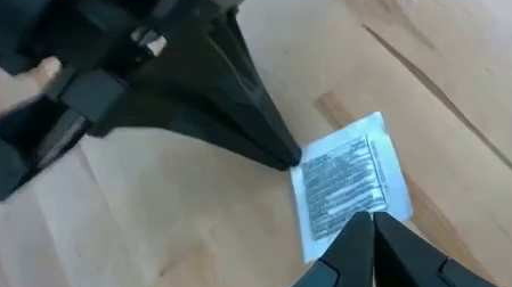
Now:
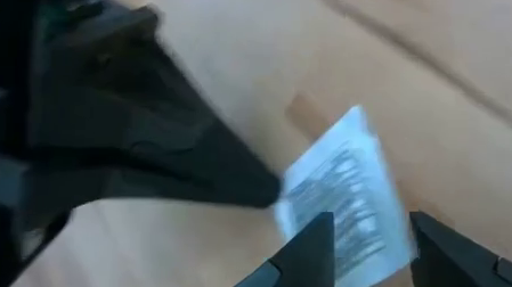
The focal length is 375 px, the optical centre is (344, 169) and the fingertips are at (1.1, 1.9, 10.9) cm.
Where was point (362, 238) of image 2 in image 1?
[369, 201]
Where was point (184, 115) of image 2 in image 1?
[246, 81]
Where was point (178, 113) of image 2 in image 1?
[244, 78]
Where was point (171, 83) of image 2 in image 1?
[242, 53]
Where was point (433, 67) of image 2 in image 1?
[440, 98]
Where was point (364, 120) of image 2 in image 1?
[383, 122]
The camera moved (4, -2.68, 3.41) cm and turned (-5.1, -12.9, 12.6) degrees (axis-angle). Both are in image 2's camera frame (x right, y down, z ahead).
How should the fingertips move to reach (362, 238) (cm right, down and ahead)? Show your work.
In image 1: (369, 201)
Lens distortion: small
Without the rotation = (369, 201) rotated by (5.1, 12.9, -12.6) degrees = (459, 152)
Parallax in x = 459 - 362 = 97 px
Pixels from centre = 459 - 344 = 115 px
Depth = (focal length · move right - pixels from centre · move ahead) / parallax = (375 · 4 - 115 · 3.41) / 97 = (1500 - 392.15) / 97 = 1107.85 / 97 = 11.4 cm
Right of the camera = (x - centre x) · depth / focal length = (362 - 344) · 11.4 / 375 = 0.5 cm
Down from the camera = (y - centre y) · depth / focal length = (238 - 169) · 11.4 / 375 = 2.1 cm
From the fingertips = (right, down, depth) - fingertips = (0.5, 2.1, 11.4) - (1.1, 1.9, 10.9) = (-0.6, 0.2, 0.5) cm
Is that point where the fingertips would close? yes
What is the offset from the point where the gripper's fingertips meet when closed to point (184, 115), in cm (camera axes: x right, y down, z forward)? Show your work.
In image 1: (246, 81)
Lens distortion: small
Without the rotation = (246, 81) rotated by (5.1, 12.9, -12.6) degrees = (311, 63)
Parallax in x = 311 - 184 = 127 px
Pixels from centre = 311 - 344 = -33 px
Depth = (focal length · move right - pixels from centre · move ahead) / parallax = (375 · 4 - (-33) · 3.41) / 127 = (1500 - (-112.53)) / 127 = 1612.53 / 127 = 12.7 cm
Right of the camera = (x - centre x) · depth / focal length = (184 - 344) · 12.7 / 375 = -5.4 cm
Down from the camera = (y - centre y) · depth / focal length = (115 - 169) · 12.7 / 375 = -1.8 cm
From the fingertips = (right, down, depth) - fingertips = (-5.4, -1.8, 12.7) - (1.1, 1.9, 10.9) = (-6.5, -3.7, 1.8) cm
Is that point where the fingertips would close? no
